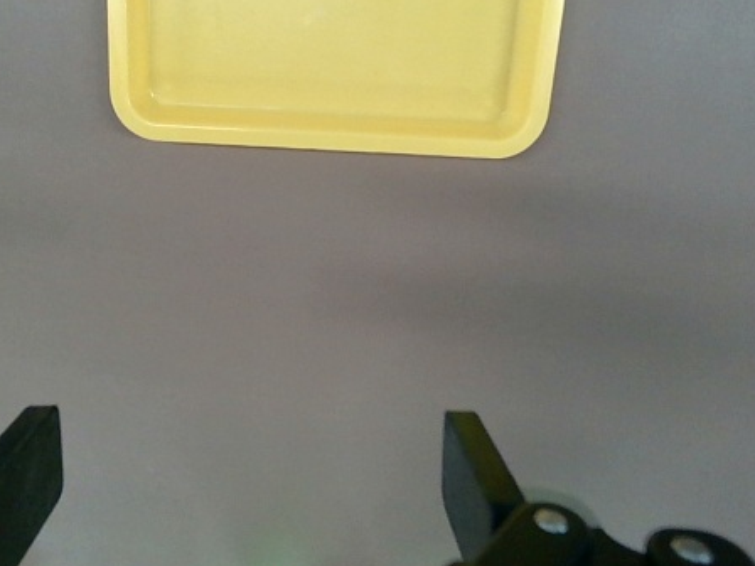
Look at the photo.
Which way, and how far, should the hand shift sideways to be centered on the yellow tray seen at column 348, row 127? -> I'd say 5.2 cm right.
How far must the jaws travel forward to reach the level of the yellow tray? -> The yellow tray is 36.5 cm ahead.
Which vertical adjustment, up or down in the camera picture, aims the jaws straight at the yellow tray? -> It has to go up to point at the yellow tray.
